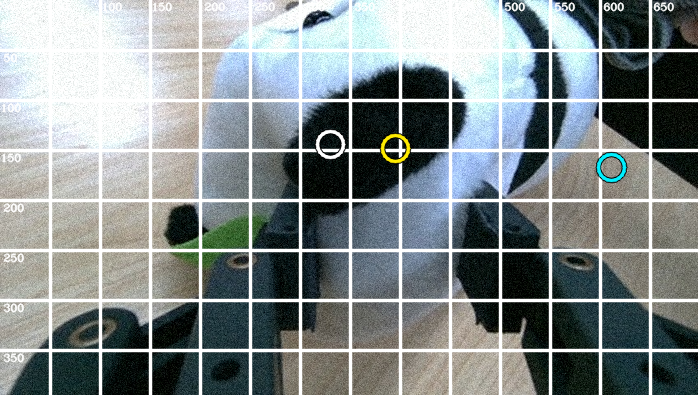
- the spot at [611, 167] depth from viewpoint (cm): 36.9
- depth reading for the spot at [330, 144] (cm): 9.4
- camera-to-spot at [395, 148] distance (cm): 8.5
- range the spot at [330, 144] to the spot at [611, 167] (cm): 39.1
